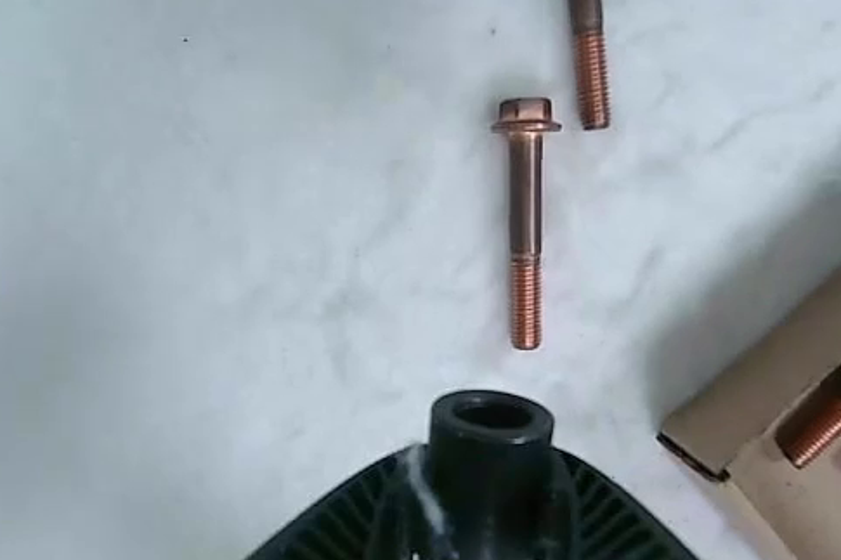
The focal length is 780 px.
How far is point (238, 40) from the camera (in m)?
0.222
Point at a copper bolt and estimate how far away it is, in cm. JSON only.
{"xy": [524, 118], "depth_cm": 21.9}
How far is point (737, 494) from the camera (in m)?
0.202
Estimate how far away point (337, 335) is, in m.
0.238
